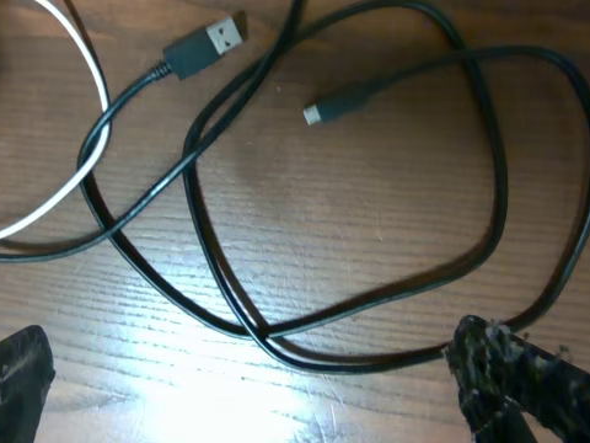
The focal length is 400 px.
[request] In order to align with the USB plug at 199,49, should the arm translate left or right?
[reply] left
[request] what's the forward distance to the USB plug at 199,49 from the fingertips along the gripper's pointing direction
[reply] 0.118 m
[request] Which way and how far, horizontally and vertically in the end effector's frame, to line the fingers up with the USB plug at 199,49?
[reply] left 0.019 m and up 0.066 m
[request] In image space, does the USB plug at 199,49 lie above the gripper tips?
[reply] yes
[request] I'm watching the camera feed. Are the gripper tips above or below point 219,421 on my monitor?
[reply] above
